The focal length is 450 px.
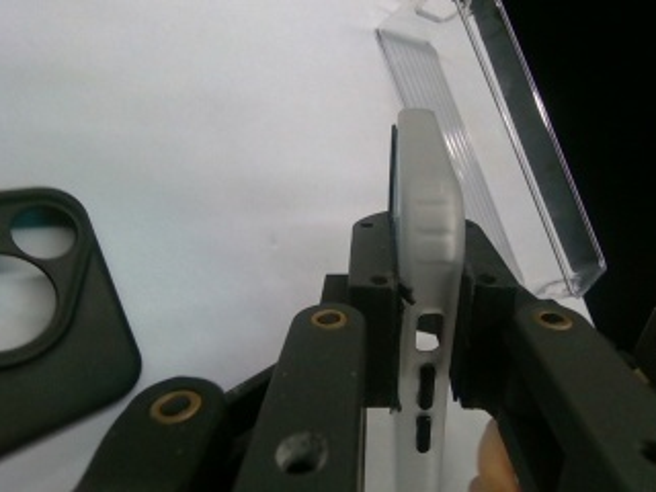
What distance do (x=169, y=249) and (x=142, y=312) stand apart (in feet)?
0.095

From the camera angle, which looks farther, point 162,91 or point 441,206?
point 162,91

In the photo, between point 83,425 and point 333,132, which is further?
point 333,132

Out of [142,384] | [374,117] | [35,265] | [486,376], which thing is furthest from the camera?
[374,117]

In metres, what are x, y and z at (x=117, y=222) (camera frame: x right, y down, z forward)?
(-0.082, -0.009, 0.182)

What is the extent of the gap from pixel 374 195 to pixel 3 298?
0.663 ft

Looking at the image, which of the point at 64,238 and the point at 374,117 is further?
the point at 374,117

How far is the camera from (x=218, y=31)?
0.249m

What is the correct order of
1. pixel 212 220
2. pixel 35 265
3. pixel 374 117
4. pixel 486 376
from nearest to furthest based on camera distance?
pixel 486 376 < pixel 35 265 < pixel 212 220 < pixel 374 117

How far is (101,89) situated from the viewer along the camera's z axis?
19.5 cm

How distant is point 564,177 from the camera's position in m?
0.361

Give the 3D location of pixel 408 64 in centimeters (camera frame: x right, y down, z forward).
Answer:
(7.0, -15.5, 37.6)

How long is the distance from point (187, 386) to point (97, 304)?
4.38 inches

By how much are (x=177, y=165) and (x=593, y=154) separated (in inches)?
28.27

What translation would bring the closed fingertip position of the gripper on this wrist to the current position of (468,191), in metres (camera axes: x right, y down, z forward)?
(0.103, -0.049, 0.267)

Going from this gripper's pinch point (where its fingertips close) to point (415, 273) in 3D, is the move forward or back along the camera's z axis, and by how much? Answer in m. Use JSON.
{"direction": "back", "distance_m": 0.025}

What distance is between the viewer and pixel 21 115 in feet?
0.563

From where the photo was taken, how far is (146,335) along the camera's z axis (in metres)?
0.175

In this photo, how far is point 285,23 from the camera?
288 millimetres

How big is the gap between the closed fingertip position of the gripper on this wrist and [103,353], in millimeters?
109

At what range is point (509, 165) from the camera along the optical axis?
456 millimetres

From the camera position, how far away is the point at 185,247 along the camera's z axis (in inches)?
7.76

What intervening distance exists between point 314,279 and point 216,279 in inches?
2.20

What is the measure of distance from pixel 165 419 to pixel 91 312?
0.114m

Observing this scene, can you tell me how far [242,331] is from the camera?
7.96 inches

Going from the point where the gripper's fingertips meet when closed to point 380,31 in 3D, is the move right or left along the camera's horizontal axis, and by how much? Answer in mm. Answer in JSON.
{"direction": "right", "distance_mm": 24}

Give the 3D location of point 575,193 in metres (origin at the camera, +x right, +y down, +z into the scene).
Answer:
(0.209, -0.044, 0.359)
